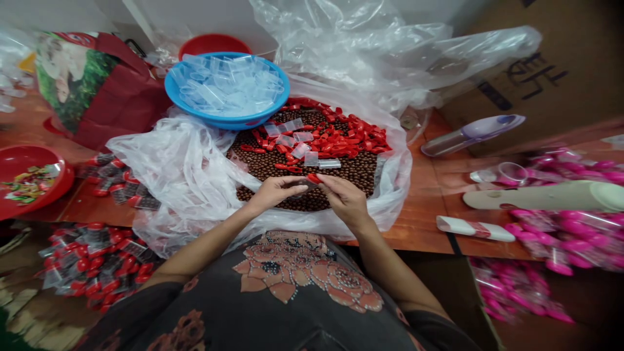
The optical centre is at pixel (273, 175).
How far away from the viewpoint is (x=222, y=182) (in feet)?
1.156

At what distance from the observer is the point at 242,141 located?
1.571 ft

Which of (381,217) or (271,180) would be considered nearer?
(271,180)

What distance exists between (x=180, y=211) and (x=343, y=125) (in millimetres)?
547

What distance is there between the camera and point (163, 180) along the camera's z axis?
351 mm

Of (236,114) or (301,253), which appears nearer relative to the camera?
(301,253)

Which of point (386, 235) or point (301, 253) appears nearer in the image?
point (301, 253)

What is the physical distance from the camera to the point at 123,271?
430mm

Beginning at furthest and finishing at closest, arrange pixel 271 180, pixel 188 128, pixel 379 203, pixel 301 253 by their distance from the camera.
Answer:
pixel 188 128 → pixel 379 203 → pixel 271 180 → pixel 301 253

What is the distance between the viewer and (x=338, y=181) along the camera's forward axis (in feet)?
0.921

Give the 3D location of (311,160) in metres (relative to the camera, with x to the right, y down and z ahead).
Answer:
(0.107, -0.054, 0.426)

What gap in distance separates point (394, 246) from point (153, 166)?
2.064 ft

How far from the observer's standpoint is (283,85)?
425 millimetres

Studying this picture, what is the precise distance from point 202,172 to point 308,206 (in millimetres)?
280

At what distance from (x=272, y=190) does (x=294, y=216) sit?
12.9 cm

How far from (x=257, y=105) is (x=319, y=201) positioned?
37.9cm

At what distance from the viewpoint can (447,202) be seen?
43.8cm

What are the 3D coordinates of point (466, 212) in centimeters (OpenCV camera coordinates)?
(54.4, 13.8, 43.1)

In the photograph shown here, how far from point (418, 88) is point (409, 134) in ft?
0.559

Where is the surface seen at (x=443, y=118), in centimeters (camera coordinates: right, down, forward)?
(60.4, -26.9, 54.3)

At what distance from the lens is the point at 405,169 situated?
1.248 feet

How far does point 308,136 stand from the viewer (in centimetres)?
44.1

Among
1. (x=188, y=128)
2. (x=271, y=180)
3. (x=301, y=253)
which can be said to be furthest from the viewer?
(x=188, y=128)
